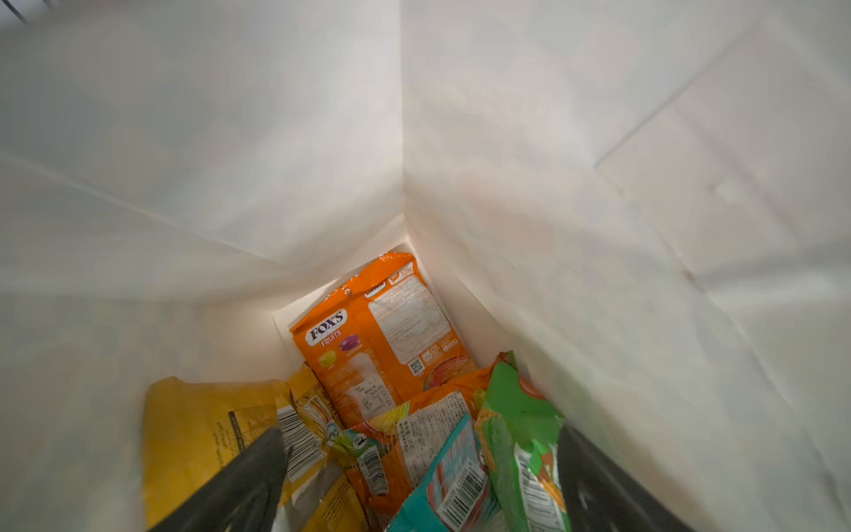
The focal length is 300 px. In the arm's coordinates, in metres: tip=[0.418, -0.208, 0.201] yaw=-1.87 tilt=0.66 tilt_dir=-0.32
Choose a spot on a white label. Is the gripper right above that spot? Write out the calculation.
White label: pixel (424, 428)
Where the gripper would land: (416, 372)
Gap right in the image ≈ 0.006 m
Gap up in the image ≈ -0.035 m
Image right, in the arm's axes = (cos(yaw), sin(yaw)) = (cos(-1.87), sin(-1.87)) = (-0.295, -0.956)
Image up, in the arm's axes = (-sin(yaw), cos(yaw)) = (0.956, -0.295)
Move = gap right × image right + gap up × image up = 0.006 × (-0.295, -0.956) + (-0.035) × (0.956, -0.295) = (-0.035, 0.005) m
New position = tip + move = (0.418, -0.208) + (-0.035, 0.005) = (0.383, -0.203) m
Length of the move = √((-0.035)² + 0.005²) = 0.035 m
Lined up (within 0.02 m)? 0.035 ≥ 0.02, so no
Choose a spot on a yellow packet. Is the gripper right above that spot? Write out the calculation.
Yellow packet: pixel (197, 424)
Where the gripper would land: (416, 372)
Gap right in the image ≈ -0.105 m
Gap up in the image ≈ -0.007 m
Image right, in the arm's axes = (cos(yaw), sin(yaw)) = (cos(-1.87), sin(-1.87)) = (-0.295, -0.956)
Image up, in the arm's axes = (-sin(yaw), cos(yaw)) = (0.956, -0.295)
Move = gap right × image right + gap up × image up = -0.105 × (-0.295, -0.956) + (-0.007) × (0.956, -0.295) = (0.024, 0.102) m
New position = tip + move = (0.418, -0.208) + (0.024, 0.102) = (0.442, -0.106) m
Length of the move = √(0.024² + 0.102²) = 0.105 m
Lined up (within 0.02 m)? 0.105 ≥ 0.02, so no
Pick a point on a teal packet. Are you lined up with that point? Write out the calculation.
Teal packet: pixel (450, 483)
Where the gripper would land: (416, 372)
Gap right in the image ≈ 0.022 m
Gap up in the image ≈ -0.059 m
Image right, in the arm's axes = (cos(yaw), sin(yaw)) = (cos(-1.87), sin(-1.87)) = (-0.295, -0.956)
Image up, in the arm's axes = (-sin(yaw), cos(yaw)) = (0.956, -0.295)
Move = gap right × image right + gap up × image up = 0.022 × (-0.295, -0.956) + (-0.059) × (0.956, -0.295) = (-0.063, -0.004) m
New position = tip + move = (0.418, -0.208) + (-0.063, -0.004) = (0.355, -0.212) m
Length of the move = √((-0.063)² + (-0.004)²) = 0.063 m
Lined up (within 0.02 m)? 0.063 ≥ 0.02, so no
